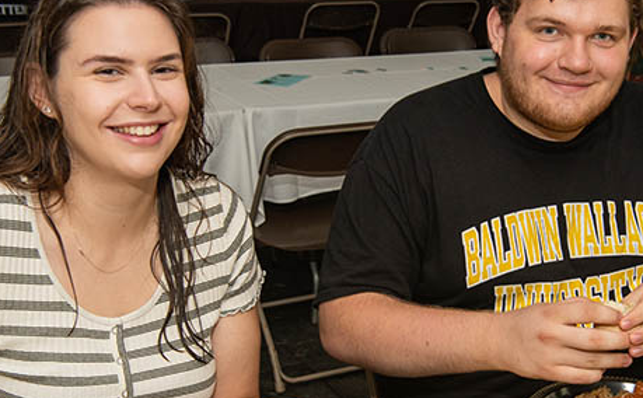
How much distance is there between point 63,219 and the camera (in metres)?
1.49

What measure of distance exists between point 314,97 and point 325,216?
54cm

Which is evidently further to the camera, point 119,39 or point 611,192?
point 611,192

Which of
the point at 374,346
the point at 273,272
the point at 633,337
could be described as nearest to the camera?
the point at 633,337

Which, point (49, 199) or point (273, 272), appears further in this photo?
point (273, 272)

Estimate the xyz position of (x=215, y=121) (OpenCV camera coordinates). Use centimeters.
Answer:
(-40, -29, 334)

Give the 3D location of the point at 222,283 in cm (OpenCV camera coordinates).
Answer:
(-18, 15, 160)

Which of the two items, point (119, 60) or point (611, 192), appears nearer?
point (119, 60)

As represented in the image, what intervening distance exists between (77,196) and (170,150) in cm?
18

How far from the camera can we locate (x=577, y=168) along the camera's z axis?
1.75 meters

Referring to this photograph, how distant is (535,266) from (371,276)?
320 millimetres

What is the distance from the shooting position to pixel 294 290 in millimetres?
4043

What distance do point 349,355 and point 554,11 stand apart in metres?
0.75

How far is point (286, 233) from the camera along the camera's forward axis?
325cm

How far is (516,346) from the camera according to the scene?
4.39ft

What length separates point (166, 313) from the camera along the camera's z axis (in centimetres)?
151

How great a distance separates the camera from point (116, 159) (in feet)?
4.64

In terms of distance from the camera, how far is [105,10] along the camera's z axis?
144 centimetres

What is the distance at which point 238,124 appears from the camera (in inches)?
134

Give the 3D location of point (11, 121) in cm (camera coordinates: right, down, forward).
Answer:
(-52, -13, 152)

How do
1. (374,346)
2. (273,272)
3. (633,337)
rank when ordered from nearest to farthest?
(633,337) → (374,346) → (273,272)

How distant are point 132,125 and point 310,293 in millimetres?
2644

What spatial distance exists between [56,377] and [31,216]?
0.86ft
